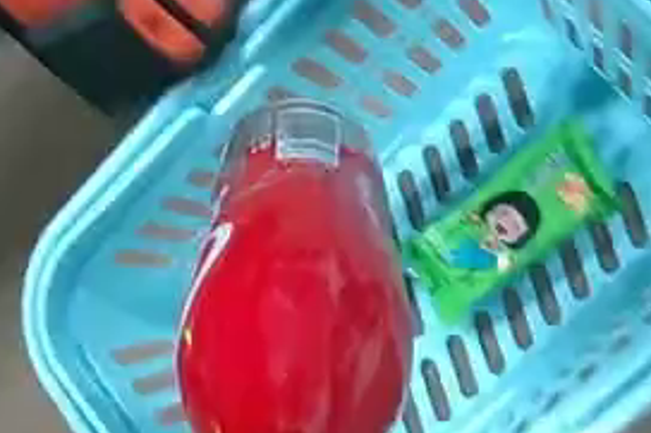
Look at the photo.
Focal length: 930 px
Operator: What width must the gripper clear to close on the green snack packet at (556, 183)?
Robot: About 51 mm.
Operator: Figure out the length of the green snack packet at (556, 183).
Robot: About 119 mm.
